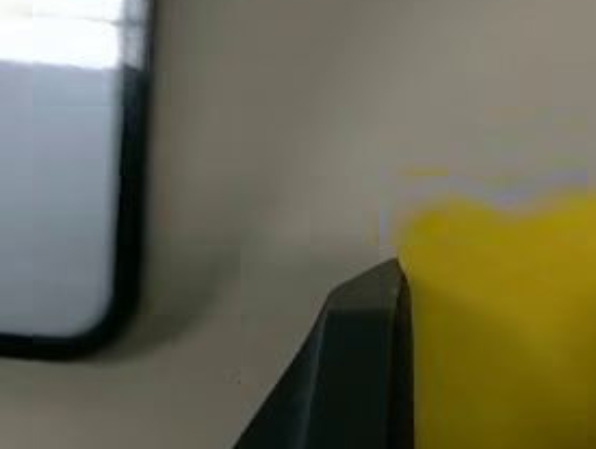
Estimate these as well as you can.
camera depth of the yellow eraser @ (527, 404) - 3 inches
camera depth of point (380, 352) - 3 inches
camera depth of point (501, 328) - 4 inches
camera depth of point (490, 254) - 4 inches
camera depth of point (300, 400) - 3 inches
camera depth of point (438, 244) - 4 inches
